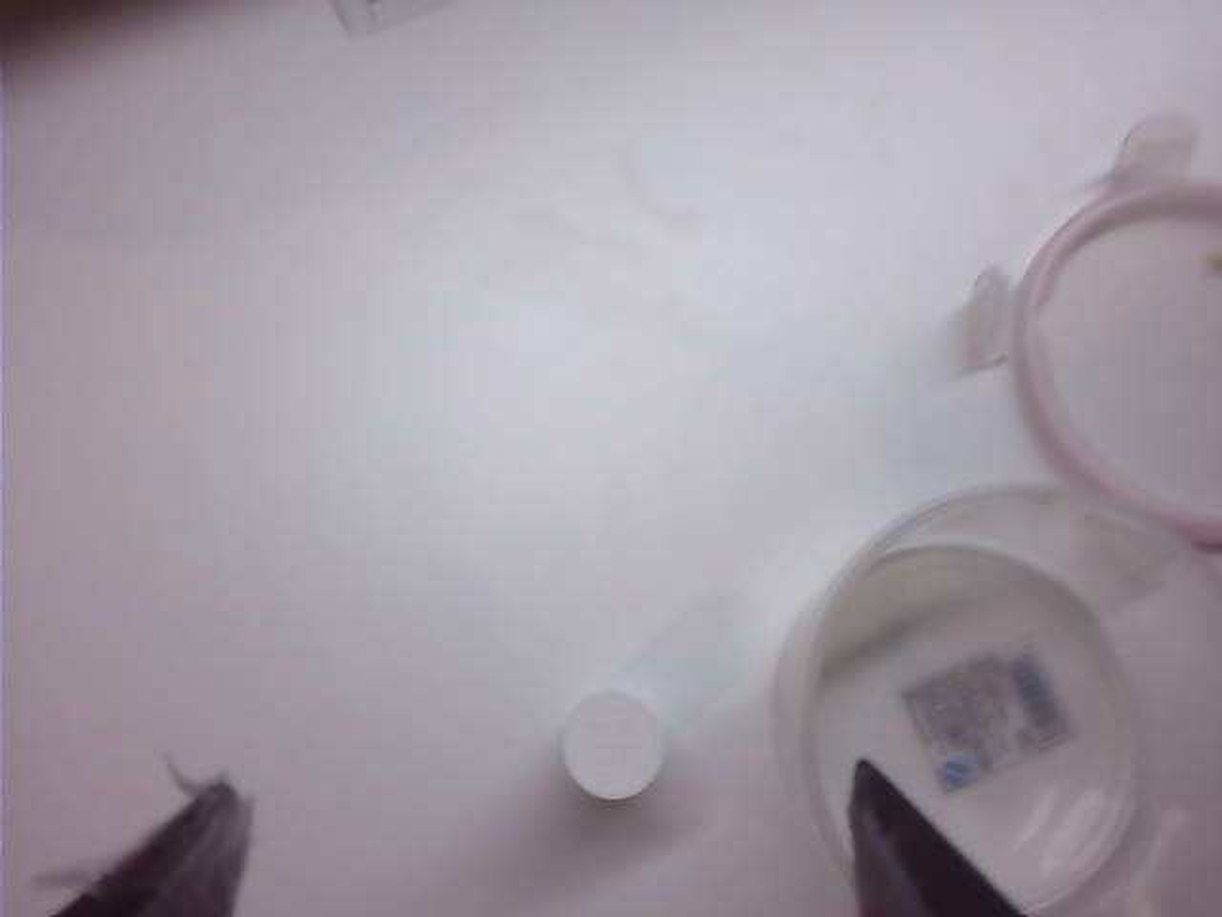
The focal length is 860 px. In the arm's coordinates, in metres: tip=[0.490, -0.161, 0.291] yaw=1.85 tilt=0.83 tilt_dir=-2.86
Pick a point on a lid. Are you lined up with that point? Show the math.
Lid: pixel (1127, 365)
Going straight down, the gripper lands at: (591, 771)
Offset right in the picture ≈ 0.215 m
Offset up in the picture ≈ 0.164 m
Picture right, in the arm's axes = (cos(yaw), sin(yaw)) = (cos(1.85), sin(1.85)) = (-0.276, 0.961)
Picture up, in the arm's axes = (-sin(yaw), cos(yaw)) = (-0.961, -0.276)
Move = offset right · picture right + offset up · picture up = 0.215 · (-0.276, 0.961) + 0.164 · (-0.961, -0.276) = (-0.217, 0.161) m
Target = tip + move = (0.490, -0.161) + (-0.217, 0.161) = (0.273, 0.000) m
Distance to move = √((-0.217)² + 0.161²) = 0.270 m
Lined up (within 0.02 m)? 0.270 ≥ 0.02, so no
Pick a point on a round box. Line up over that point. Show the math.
Round box: pixel (974, 709)
Going straight down, the gripper lands at: (591, 771)
Offset right in the picture ≈ 0.143 m
Offset up in the picture ≈ 0.026 m
Picture right, in the arm's axes = (cos(yaw), sin(yaw)) = (cos(1.85), sin(1.85)) = (-0.276, 0.961)
Picture up, in the arm's axes = (-sin(yaw), cos(yaw)) = (-0.961, -0.276)
Move = offset right · picture right + offset up · picture up = 0.143 · (-0.276, 0.961) + 0.026 · (-0.961, -0.276) = (-0.064, 0.130) m
Target = tip + move = (0.490, -0.161) + (-0.064, 0.130) = (0.426, -0.031) m
Distance to move = √((-0.064)² + 0.130²) = 0.145 m
Lined up already (within 0.02 m)? 0.145 ≥ 0.02, so no
